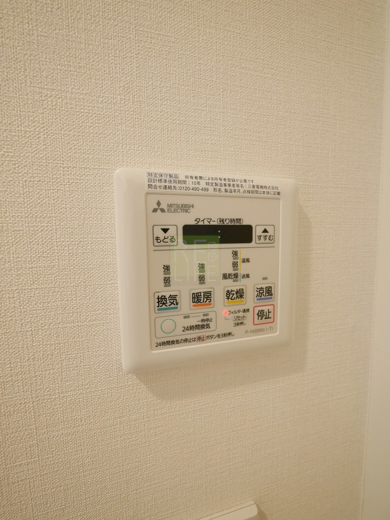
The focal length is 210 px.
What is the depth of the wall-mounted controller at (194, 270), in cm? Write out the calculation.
Endpoints: (169, 171), (169, 367)
Real size ≈ 12.6 cm
Size in pixels = 367 − 171 = 196 px
Depth = focal length × real size ÷ size in pixels = 210 × 12.6 ÷ 196 = 13.5 cm
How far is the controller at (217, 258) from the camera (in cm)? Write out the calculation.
Endpoints: (169, 171), (169, 367)
Real size ≈ 12.6 cm
Size in pixels = 367 − 171 = 196 px
Depth = focal length × real size ÷ size in pixels = 210 × 12.6 ÷ 196 = 13.5 cm
